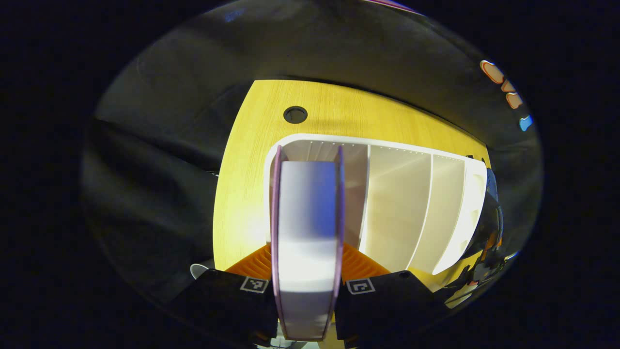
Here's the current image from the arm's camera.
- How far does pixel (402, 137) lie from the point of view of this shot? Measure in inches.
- about 13.0in
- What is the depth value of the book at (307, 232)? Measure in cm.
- about 8.4cm
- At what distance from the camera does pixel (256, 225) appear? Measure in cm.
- about 28.4cm
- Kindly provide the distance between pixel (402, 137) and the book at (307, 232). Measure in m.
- about 0.371m
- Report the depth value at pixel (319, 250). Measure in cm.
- about 8.2cm
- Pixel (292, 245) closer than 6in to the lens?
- yes
